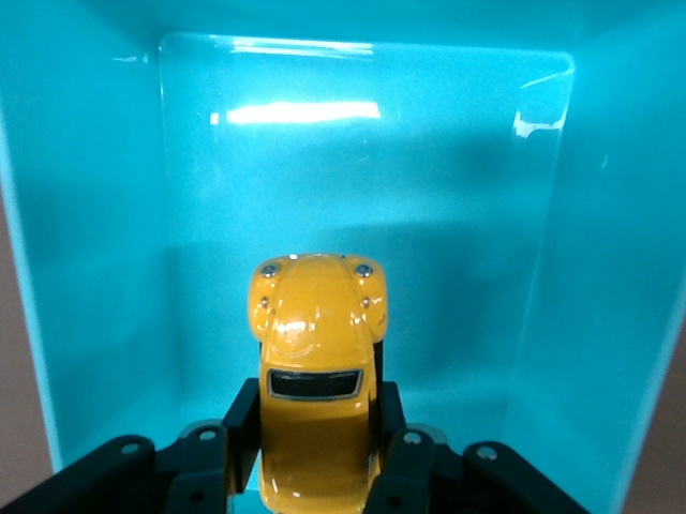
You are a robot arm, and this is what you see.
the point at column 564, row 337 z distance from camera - 8.6 inches
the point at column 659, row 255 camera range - 6.5 inches
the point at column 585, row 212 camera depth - 8.0 inches
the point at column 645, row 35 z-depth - 6.5 inches
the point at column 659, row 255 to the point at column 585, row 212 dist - 1.8 inches
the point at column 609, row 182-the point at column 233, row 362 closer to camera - the point at column 609, row 182
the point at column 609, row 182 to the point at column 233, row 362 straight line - 9.3 inches
